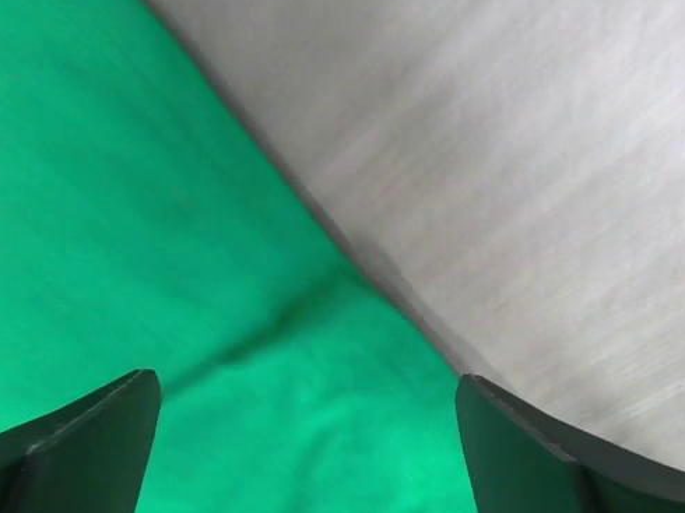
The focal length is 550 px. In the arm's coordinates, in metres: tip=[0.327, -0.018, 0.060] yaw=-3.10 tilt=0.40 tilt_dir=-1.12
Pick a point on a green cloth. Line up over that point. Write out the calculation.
Green cloth: pixel (77, 225)
Going straight down, the gripper lands at: (329, 307)
Error right in the image ≈ -0.087 m
Error up in the image ≈ 0.026 m
Image right, in the arm's axes = (cos(yaw), sin(yaw)) = (cos(-3.10), sin(-3.10)) = (-0.999, -0.042)
Image up, in the arm's axes = (-sin(yaw), cos(yaw)) = (0.042, -0.999)
Move = error right × image right + error up × image up = -0.087 × (-0.999, -0.042) + 0.026 × (0.042, -0.999) = (0.088, -0.022) m
Target = tip + move = (0.327, -0.018) + (0.088, -0.022) = (0.415, -0.040) m
Distance to move = √(0.088² + (-0.022)²) = 0.091 m
Already lined up (within 0.02 m)? 0.091 ≥ 0.02, so no
